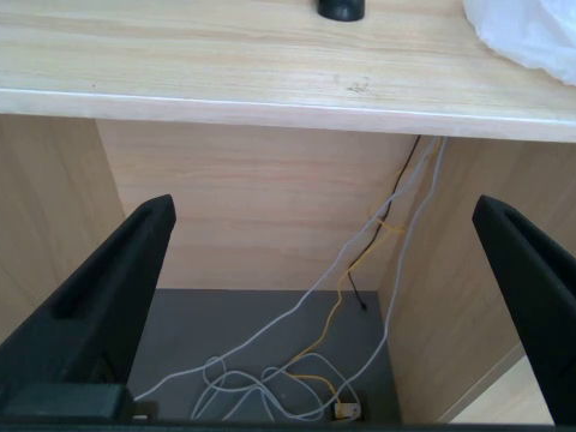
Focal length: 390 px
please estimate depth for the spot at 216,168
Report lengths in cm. 96.2 centimeters
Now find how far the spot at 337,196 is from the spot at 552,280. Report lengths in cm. 93.8 centimeters
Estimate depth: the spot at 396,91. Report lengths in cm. 30.5 centimeters
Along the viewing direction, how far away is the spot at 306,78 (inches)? 11.9 inches
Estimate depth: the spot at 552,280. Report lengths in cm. 9.4 centimeters
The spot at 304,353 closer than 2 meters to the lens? yes
